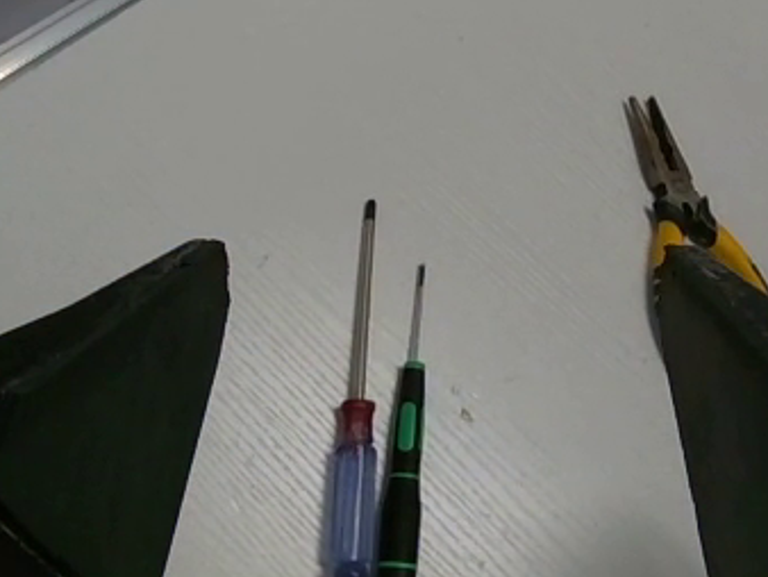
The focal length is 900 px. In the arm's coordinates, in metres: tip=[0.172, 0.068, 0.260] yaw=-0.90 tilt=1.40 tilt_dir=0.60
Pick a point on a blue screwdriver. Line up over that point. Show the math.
Blue screwdriver: at (355, 462)
Going straight down, the gripper lands at: (213, 485)
Offset right in the image ≈ 0.054 m
Offset up in the image ≈ 0.011 m
Image right, in the arm's axes = (cos(yaw), sin(yaw)) = (cos(-0.90), sin(-0.90)) = (0.622, -0.783)
Image up, in the arm's axes = (-sin(yaw), cos(yaw)) = (0.783, 0.622)
Move = offset right · image right + offset up · image up = 0.054 · (0.622, -0.783) + 0.011 · (0.783, 0.622) = (0.042, -0.035) m
Goal = tip + move = (0.172, 0.068) + (0.042, -0.035) = (0.214, 0.033) m
Distance to move = √(0.042² + (-0.035)²) = 0.055 m
Lined up before the move (within 0.02 m)? 0.055 ≥ 0.02, so no
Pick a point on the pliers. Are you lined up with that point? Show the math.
Pliers: at (682, 212)
Going straight down, the gripper lands at: (213, 485)
Offset right in the image ≈ 0.226 m
Offset up in the image ≈ 0.154 m
Image right, in the arm's axes = (cos(yaw), sin(yaw)) = (cos(-0.90), sin(-0.90)) = (0.622, -0.783)
Image up, in the arm's axes = (-sin(yaw), cos(yaw)) = (0.783, 0.622)
Move = offset right · image right + offset up · image up = 0.226 · (0.622, -0.783) + 0.154 · (0.783, 0.622) = (0.261, -0.081) m
Goal = tip + move = (0.172, 0.068) + (0.261, -0.081) = (0.433, -0.013) m
Distance to move = √(0.261² + (-0.081)²) = 0.273 m
Lined up (within 0.02 m)? 0.273 ≥ 0.02, so no
